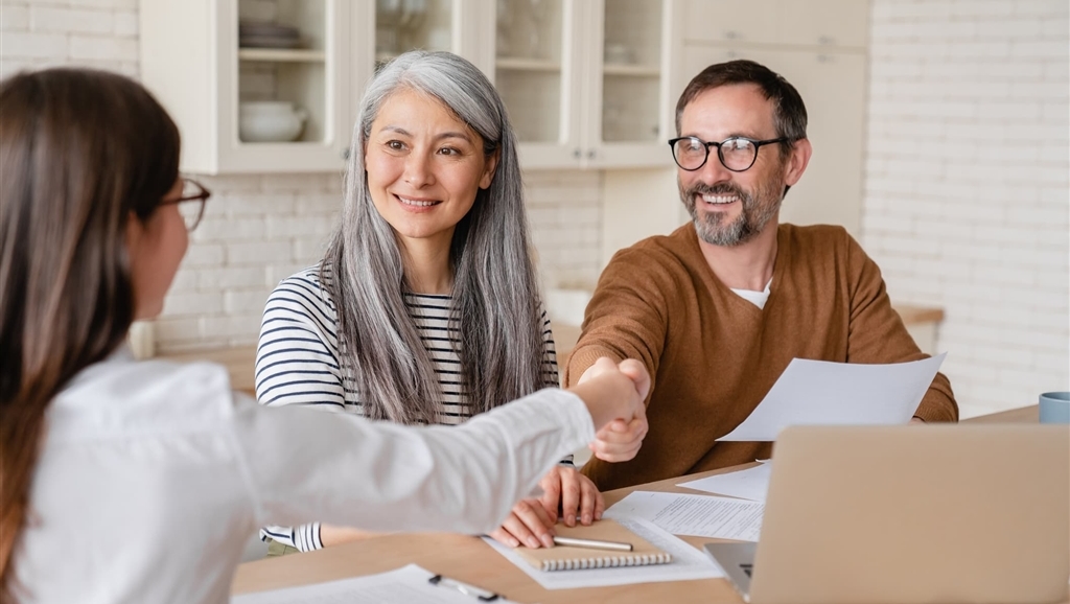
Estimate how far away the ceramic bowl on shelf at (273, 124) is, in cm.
343.9
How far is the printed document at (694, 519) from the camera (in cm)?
186.5
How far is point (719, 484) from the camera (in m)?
2.07
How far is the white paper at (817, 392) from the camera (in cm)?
202.5
